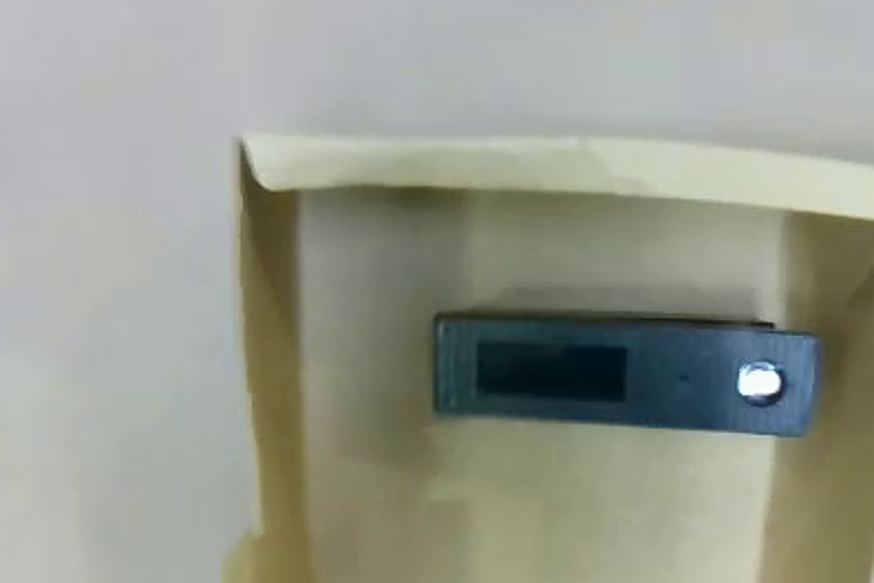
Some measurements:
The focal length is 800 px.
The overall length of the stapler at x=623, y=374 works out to 13 cm.
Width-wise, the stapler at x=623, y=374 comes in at 4 cm.
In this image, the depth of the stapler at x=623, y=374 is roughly 25 cm.
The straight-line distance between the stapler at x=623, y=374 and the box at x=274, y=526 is 12 cm.
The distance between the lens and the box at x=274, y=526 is 24 cm.
